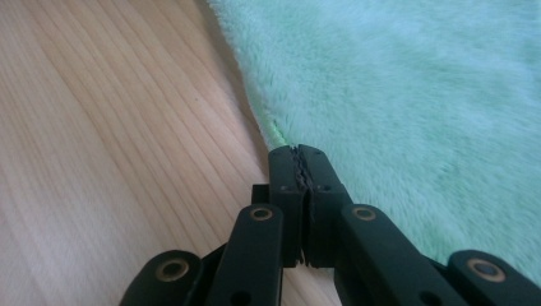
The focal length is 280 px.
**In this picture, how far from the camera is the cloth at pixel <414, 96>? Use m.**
It's about 0.141 m away.

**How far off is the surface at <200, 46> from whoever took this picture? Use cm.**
Around 15.7 cm.

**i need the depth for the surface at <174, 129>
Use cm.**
Close to 13.9 cm.

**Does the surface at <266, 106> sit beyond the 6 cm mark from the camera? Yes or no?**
Yes.

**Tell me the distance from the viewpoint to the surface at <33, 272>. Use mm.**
Maybe 114 mm.

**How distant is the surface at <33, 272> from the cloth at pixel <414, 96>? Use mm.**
It's about 190 mm.

